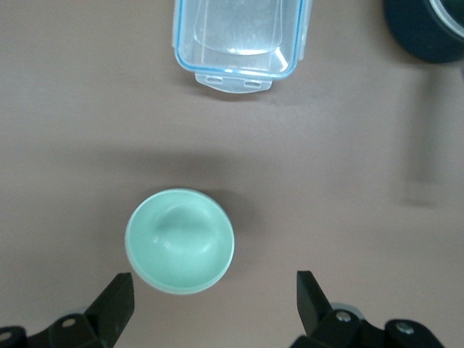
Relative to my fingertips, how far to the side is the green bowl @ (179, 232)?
left 6.2 cm
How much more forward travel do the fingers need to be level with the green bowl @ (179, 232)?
21.9 cm
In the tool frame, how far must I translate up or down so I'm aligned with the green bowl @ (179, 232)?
down 4.5 cm
